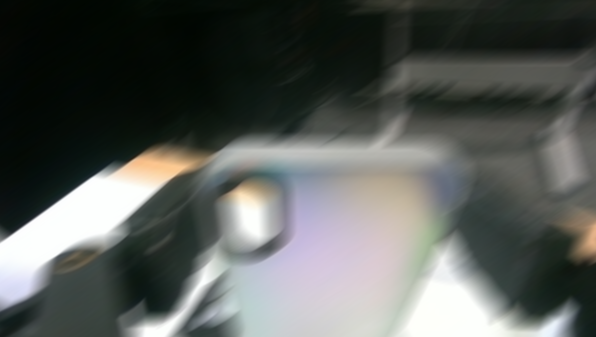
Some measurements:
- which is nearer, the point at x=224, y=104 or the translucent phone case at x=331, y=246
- The translucent phone case at x=331, y=246.
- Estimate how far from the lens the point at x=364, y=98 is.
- Around 2.02m.
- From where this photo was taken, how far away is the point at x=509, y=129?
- Around 1.58m.
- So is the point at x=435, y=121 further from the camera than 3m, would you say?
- No.
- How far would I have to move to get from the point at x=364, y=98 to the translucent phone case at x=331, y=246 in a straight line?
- Around 2.04m.
